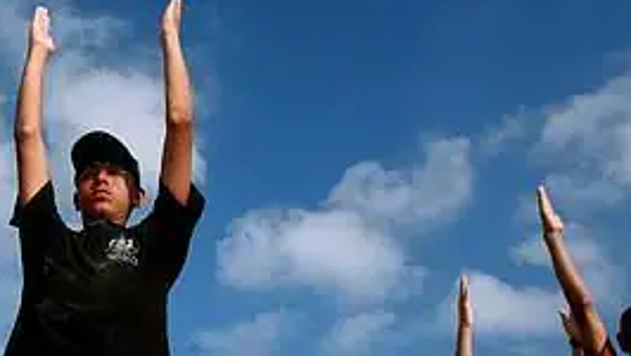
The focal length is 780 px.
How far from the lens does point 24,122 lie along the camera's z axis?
334 centimetres

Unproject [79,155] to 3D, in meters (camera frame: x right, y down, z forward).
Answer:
(-1.12, -0.11, 3.57)

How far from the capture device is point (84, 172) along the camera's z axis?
3.53 meters

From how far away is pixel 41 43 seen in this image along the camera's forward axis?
3765mm

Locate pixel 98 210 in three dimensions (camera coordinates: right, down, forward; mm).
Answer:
(-994, 147, 3442)

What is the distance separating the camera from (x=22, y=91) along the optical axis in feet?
11.3

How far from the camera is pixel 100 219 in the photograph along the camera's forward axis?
342cm

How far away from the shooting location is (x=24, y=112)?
132 inches

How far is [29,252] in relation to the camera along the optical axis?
125 inches

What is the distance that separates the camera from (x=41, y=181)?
3274 millimetres

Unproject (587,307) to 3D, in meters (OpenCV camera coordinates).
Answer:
(1.68, 0.83, 5.55)

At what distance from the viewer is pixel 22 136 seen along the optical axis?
10.9ft
